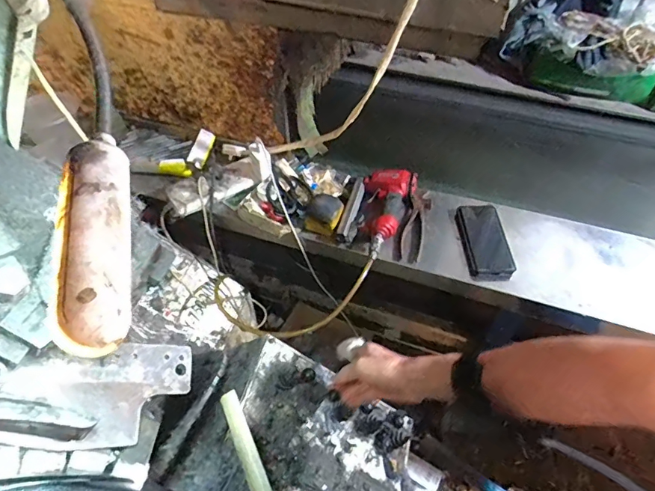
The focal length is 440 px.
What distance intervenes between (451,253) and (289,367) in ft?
1.363

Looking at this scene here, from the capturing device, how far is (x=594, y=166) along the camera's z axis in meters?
1.199

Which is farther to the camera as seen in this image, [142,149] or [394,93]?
[394,93]

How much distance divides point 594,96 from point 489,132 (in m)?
0.287

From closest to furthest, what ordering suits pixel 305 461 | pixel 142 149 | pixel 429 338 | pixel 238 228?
pixel 305 461 < pixel 238 228 < pixel 142 149 < pixel 429 338

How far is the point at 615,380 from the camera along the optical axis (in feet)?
1.468

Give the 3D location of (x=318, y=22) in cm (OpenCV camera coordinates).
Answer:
(-1.7, -41.3, 82.4)

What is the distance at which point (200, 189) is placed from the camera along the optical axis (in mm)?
950

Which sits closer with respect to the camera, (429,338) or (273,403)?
(273,403)

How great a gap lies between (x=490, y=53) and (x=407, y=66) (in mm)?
248

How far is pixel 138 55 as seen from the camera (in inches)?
38.86

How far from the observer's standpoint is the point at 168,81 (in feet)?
3.364

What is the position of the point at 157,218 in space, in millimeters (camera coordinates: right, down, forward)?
(-375, -59, 981)

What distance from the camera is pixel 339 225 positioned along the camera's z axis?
0.917m

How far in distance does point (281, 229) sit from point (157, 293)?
291mm

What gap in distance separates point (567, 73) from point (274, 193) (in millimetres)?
886

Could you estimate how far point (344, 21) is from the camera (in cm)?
80.9

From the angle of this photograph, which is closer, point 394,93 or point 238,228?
point 238,228

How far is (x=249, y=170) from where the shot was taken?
3.414 feet

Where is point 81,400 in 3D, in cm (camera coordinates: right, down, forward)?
(-20.1, 12.7, 36.3)

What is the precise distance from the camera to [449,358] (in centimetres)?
58.2

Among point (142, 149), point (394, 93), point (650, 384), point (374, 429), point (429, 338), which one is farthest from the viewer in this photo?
point (429, 338)

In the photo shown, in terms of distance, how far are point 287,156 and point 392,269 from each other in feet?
1.307
